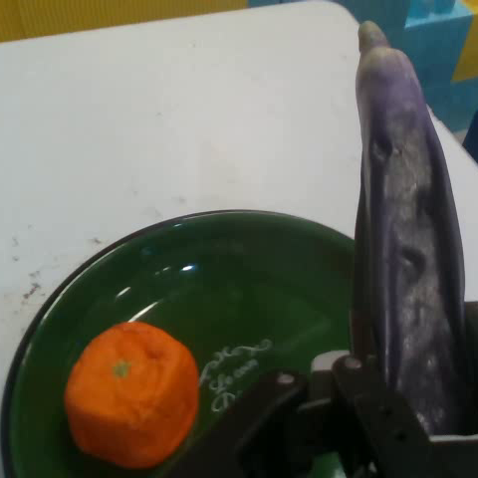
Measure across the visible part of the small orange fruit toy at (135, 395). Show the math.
Actual span ≈ 7.0 cm
Opposite edges: (72, 371), (194, 418)
Apparent span = √((194 − 72)² + (418 − 371)²) = 131 px
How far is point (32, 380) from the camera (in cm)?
30.3
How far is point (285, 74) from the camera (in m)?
0.53
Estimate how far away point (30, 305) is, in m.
0.36
